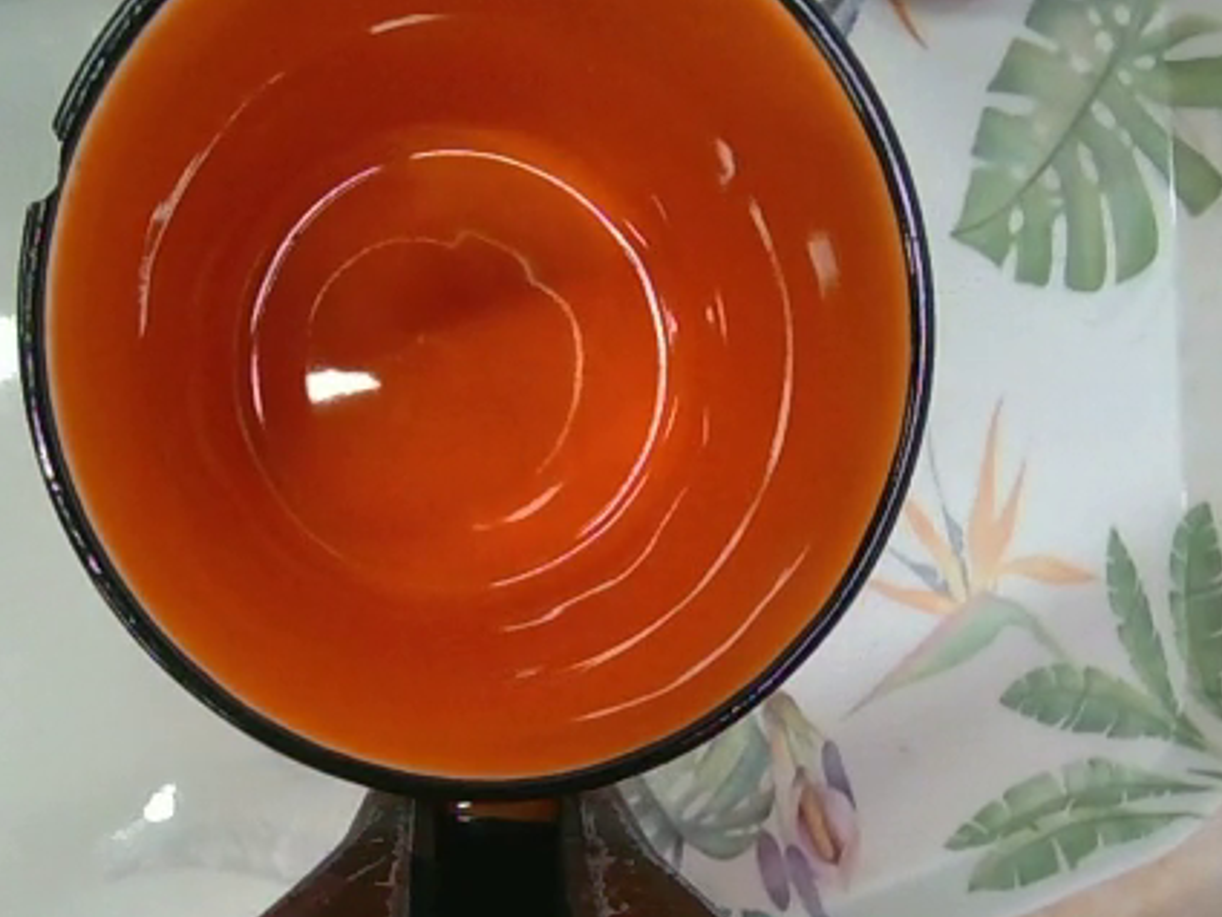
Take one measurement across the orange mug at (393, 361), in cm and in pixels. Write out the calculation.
Real size ≈ 8.7 cm
Opposite edges: (24, 361), (929, 361)
Apparent size = 929 - 24 = 905 px
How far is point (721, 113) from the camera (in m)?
0.120
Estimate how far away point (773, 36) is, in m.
0.109
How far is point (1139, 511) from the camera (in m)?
0.292
